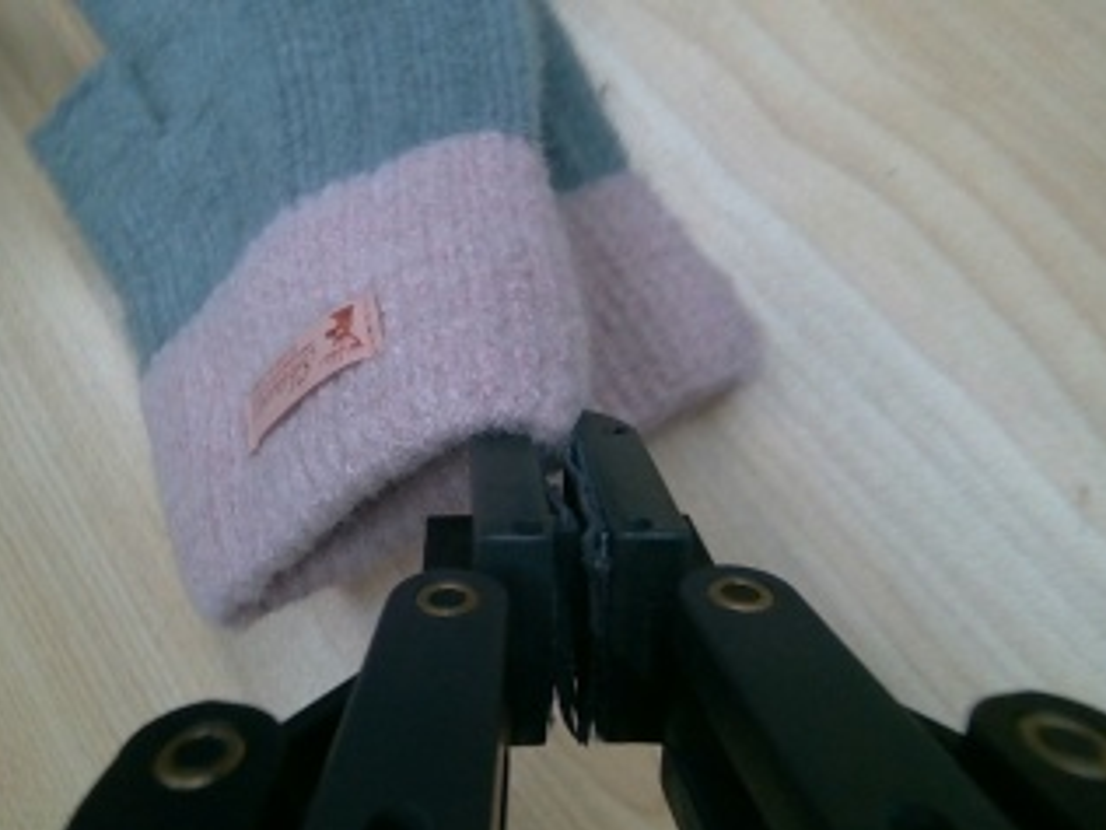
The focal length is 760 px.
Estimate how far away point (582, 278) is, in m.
0.152
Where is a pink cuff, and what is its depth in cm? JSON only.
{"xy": [411, 330], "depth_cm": 12.3}
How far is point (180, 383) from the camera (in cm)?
14.8
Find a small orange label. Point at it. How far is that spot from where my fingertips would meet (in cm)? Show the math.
Where the fingertips would meet: at (545, 464), depth: about 11.2 cm
Small orange label: at (316, 369), depth: about 12.9 cm
Ahead = object depth - fingertip depth = 12.9 - 11.2 = 1.7 cm
Right of the fingertips: about -3.7 cm
Down from the fingertips: about -1.5 cm
Total distance = sqrt(ahead^2 + right^2 + down^2) = sqrt(1.7^2 + (-3.7)^2 + (-1.5)^2) = 4.3 cm
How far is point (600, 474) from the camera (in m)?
0.087
